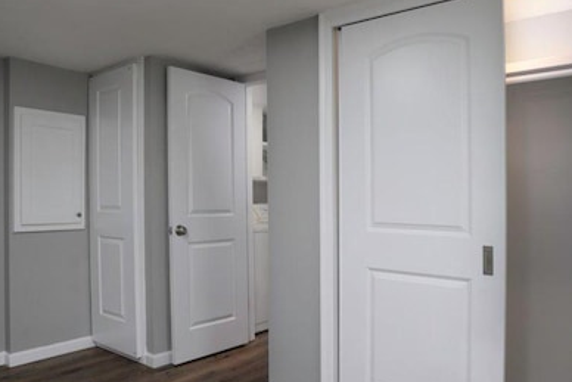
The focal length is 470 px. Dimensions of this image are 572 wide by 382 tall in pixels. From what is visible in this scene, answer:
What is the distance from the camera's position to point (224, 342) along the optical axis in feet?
11.8

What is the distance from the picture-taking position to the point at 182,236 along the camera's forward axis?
131 inches

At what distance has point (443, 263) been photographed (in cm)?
216

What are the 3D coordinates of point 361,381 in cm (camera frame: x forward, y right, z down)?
(240, 39, 98)

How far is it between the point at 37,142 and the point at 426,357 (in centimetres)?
299

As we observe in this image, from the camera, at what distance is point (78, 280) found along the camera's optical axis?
364 cm

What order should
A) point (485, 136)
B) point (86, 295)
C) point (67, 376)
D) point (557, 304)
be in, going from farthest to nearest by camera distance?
point (86, 295) → point (67, 376) → point (557, 304) → point (485, 136)

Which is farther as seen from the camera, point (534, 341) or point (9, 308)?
point (9, 308)

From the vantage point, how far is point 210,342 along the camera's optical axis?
348cm

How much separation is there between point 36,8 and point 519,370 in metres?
3.19

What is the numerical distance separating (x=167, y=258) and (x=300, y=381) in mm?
1363

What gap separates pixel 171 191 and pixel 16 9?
1430 millimetres

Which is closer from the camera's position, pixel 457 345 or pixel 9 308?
pixel 457 345

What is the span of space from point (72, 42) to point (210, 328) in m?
2.20

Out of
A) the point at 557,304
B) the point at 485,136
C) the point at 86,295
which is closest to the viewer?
the point at 485,136

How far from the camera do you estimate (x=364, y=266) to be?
241 centimetres

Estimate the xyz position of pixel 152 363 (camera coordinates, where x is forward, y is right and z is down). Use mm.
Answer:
(3241, -950, 1224)

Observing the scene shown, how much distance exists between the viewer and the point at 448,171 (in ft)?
7.09

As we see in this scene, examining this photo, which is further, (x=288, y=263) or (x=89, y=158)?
(x=89, y=158)

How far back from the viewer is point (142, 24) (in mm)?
2692

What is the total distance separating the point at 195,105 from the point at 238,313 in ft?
5.44

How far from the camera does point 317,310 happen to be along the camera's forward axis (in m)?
2.54

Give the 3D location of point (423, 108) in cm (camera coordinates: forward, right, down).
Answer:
(224, 64, -38)
